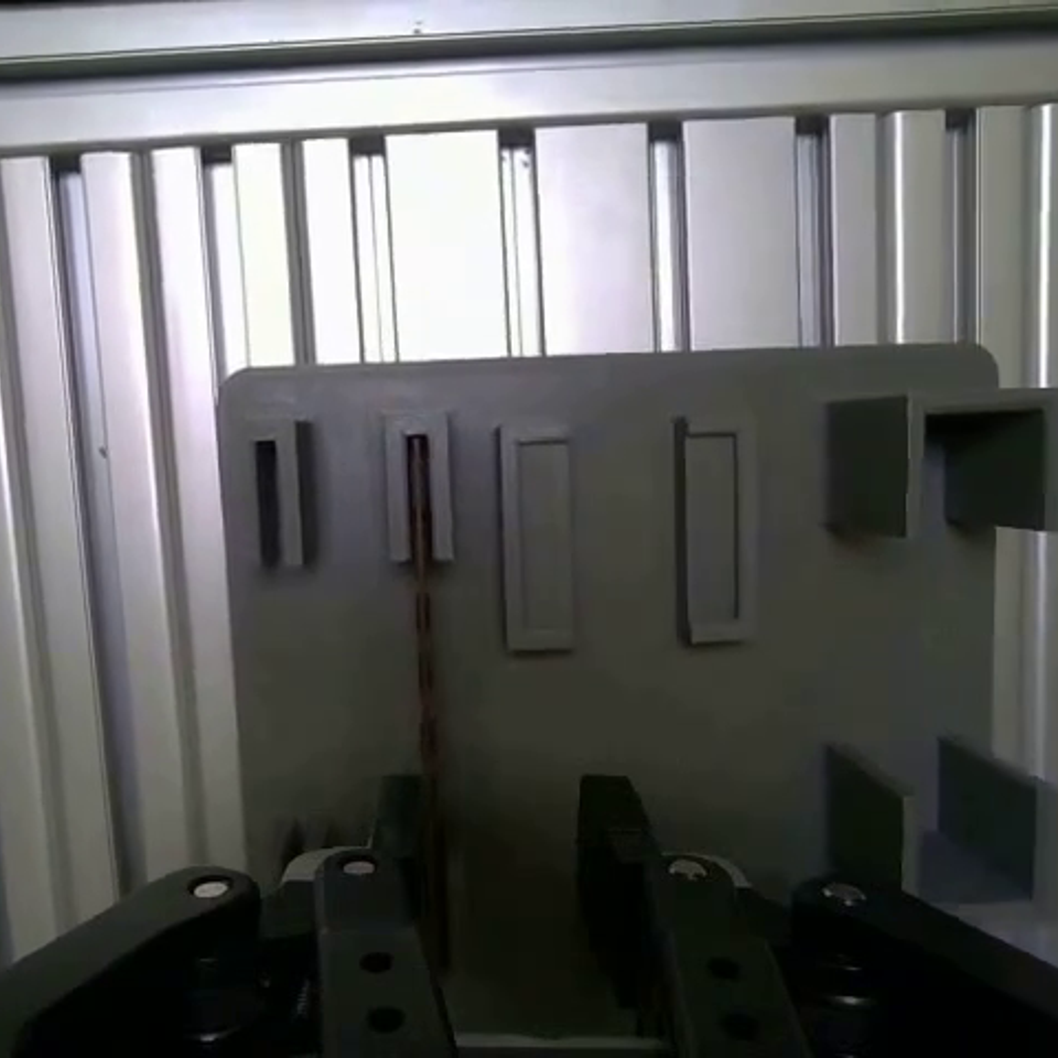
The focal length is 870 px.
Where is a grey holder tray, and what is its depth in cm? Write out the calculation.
Position in the image: (710, 574)
Edges: (239, 707), (988, 678)
Size in pixels = √((988 − 239)² + (707 − 678)²) = 750 px
Actual size ≈ 20.4 cm
Distance from the camera = focal length × actual size ÷ size in pixels = 870 × 20.4 ÷ 750 = 23.7 cm
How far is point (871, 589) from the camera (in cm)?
23.3
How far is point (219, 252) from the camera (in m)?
0.231
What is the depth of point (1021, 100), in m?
0.229
